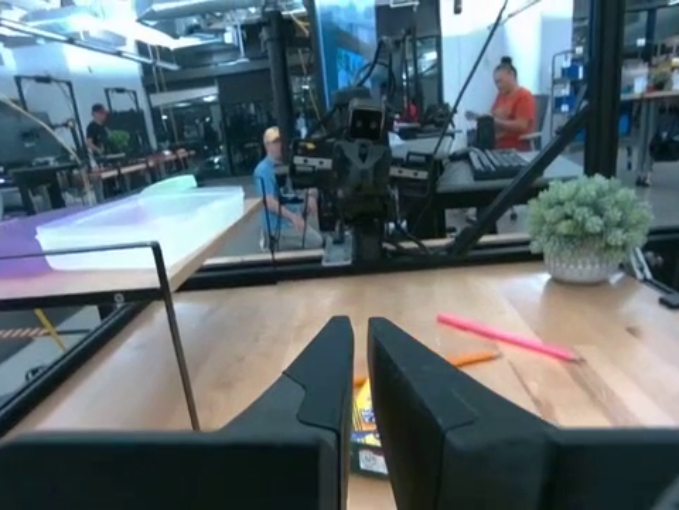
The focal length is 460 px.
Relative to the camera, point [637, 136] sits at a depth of 17ft.
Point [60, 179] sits 14ft from the camera.
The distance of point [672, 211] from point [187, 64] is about 15ft.
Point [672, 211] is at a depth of 13ft.
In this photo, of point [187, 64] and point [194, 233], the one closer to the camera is point [194, 233].
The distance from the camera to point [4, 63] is 14ft.
